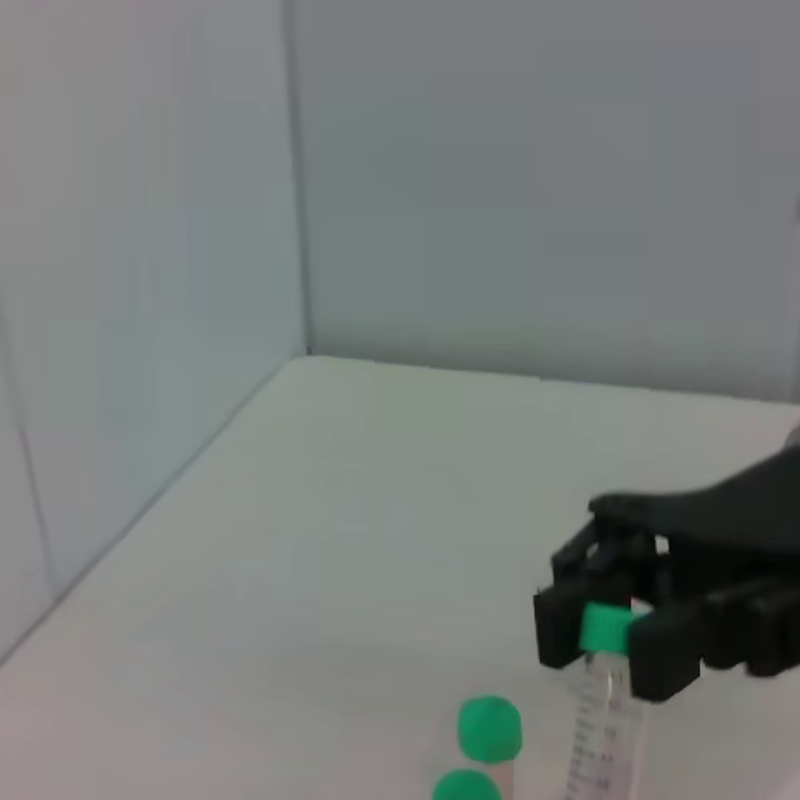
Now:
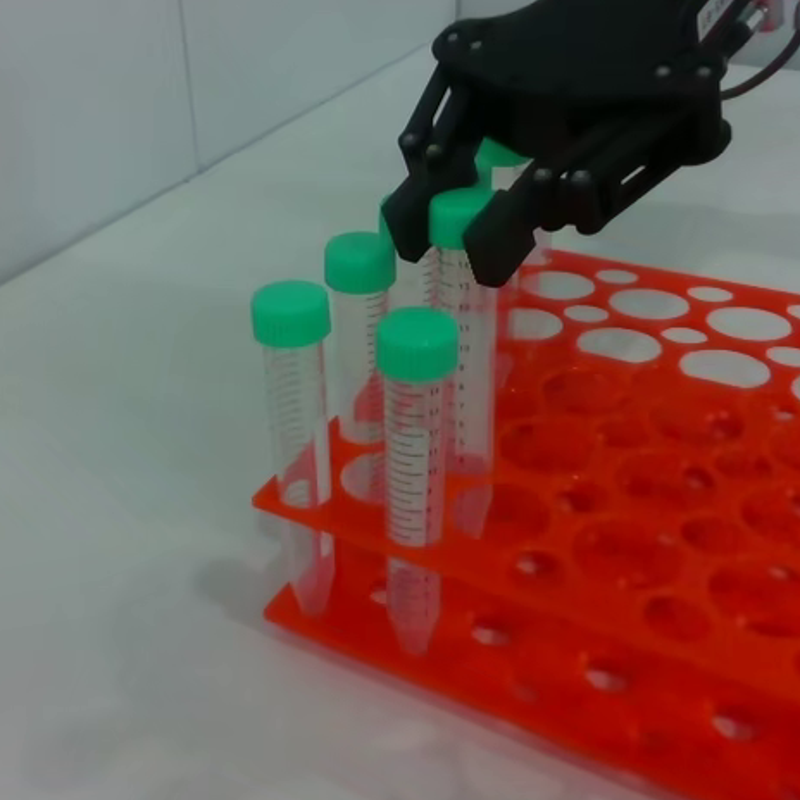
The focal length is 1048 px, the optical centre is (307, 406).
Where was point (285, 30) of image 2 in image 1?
[134, 423]
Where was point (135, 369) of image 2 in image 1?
out of view
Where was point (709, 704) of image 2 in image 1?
out of view
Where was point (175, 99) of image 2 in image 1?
[17, 549]
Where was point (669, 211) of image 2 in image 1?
hidden
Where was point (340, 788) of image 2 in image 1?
out of view
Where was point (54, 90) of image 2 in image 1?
out of view
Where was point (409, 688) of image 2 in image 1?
out of view
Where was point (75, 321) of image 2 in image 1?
out of view
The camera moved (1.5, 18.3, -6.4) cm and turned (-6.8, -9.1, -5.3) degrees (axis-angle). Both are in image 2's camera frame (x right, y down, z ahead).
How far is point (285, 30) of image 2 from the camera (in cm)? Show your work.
Same point in image 1: (134, 423)
Lens distortion: small
Corrected for the turn = (134, 423) rotated by (6.8, 9.1, 5.3) degrees = (306, 290)
Disparity in y = 290 − 30 = 260 px
Pixels from centre = 290 − 406 = -116 px
Depth = (focal length × move down − pixels from centre × move ahead) / disparity = (1048 × 18.3 − (-116) × (-6.4)) / 260 = (19178.4 − 742.4) / 260 = 18436 / 260 = 70.9 cm
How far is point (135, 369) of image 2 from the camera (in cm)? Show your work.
Same point in image 1: out of view, so can't triangulate
Depth ≈ 45.9 cm
